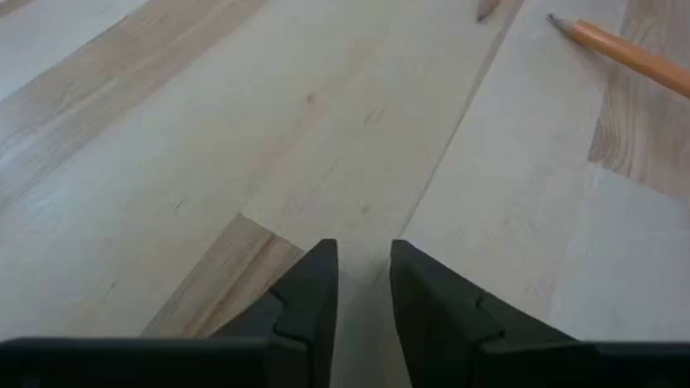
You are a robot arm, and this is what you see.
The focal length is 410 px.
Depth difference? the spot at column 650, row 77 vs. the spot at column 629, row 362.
about 12.0 cm
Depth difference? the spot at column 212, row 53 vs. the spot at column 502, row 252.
about 2.6 cm
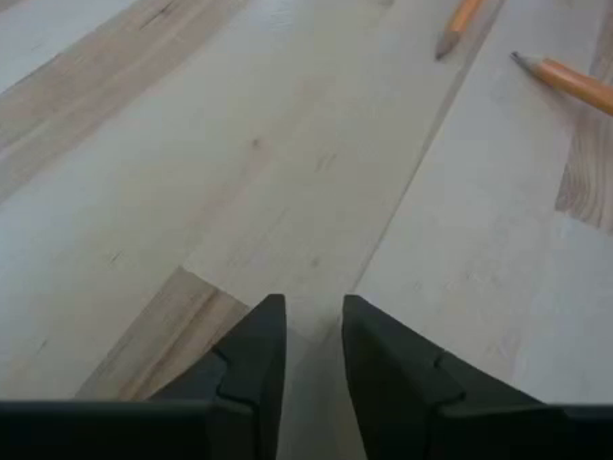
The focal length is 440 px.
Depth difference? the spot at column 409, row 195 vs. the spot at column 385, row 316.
about 4.5 cm
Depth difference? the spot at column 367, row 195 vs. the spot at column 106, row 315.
about 3.2 cm
